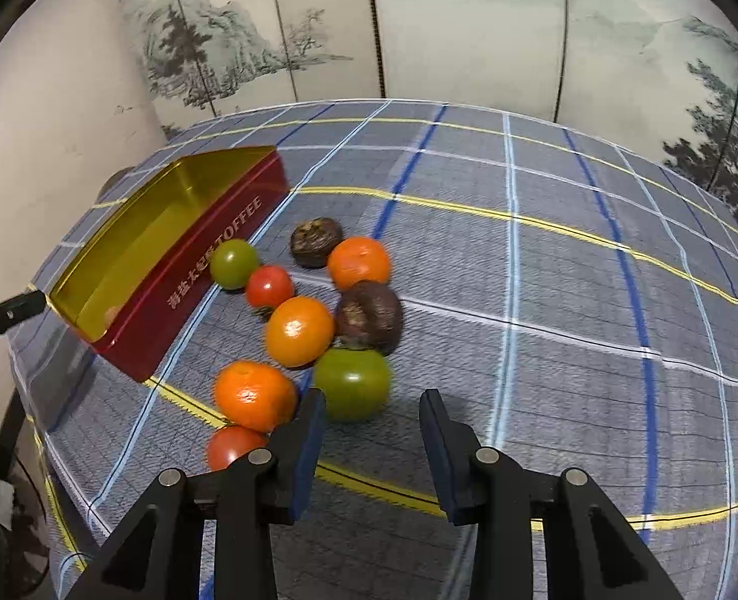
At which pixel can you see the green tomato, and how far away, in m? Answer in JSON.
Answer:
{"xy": [352, 385], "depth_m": 0.123}

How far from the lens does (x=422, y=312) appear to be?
18.3cm

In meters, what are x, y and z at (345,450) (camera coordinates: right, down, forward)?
(-0.012, 0.072, 0.136)

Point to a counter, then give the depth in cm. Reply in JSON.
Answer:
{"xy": [549, 288], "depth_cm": 18.4}

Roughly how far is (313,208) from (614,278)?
261 millimetres

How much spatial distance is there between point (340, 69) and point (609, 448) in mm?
1099

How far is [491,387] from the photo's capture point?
5.84 inches

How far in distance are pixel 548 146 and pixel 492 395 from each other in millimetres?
367

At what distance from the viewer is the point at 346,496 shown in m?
0.122

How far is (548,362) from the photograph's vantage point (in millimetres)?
151

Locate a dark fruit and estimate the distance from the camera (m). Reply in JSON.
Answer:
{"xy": [369, 316], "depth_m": 0.155}

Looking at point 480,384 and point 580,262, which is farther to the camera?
point 580,262

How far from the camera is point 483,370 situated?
15.5cm

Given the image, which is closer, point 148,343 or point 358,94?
point 148,343

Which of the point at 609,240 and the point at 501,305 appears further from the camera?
the point at 609,240

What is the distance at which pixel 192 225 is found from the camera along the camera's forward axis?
0.190 meters

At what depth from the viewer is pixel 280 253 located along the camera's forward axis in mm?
232

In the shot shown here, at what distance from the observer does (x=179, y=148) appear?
0.510 metres

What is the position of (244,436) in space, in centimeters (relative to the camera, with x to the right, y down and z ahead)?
(-5.5, 6.0, 11.9)

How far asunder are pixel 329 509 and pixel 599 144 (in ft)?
1.923
